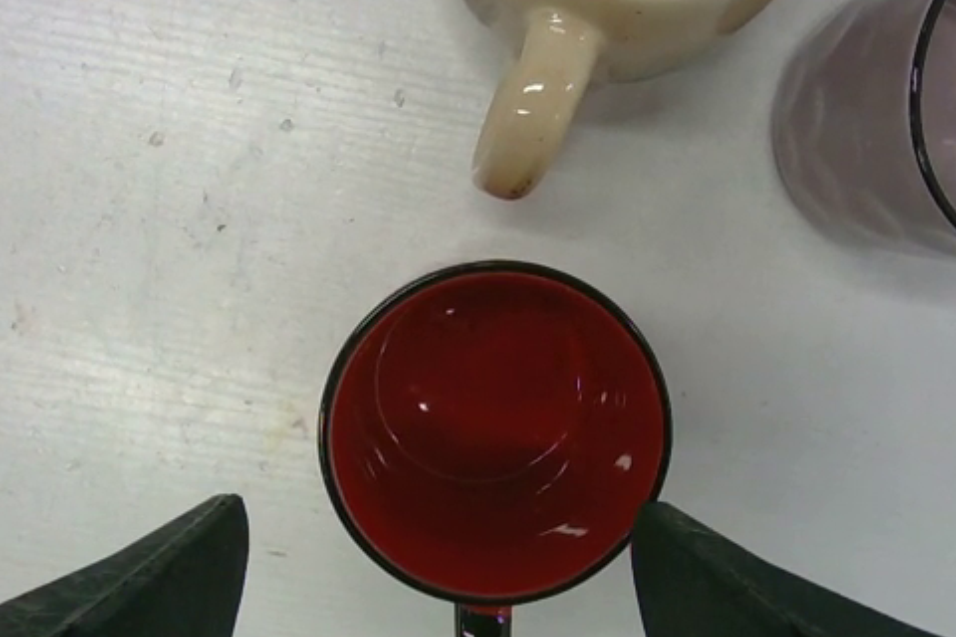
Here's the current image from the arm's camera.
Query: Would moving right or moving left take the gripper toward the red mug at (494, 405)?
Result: right
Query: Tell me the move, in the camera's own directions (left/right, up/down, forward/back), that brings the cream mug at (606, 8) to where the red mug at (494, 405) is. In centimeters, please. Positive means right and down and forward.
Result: -2.0, 8.7, 10.0
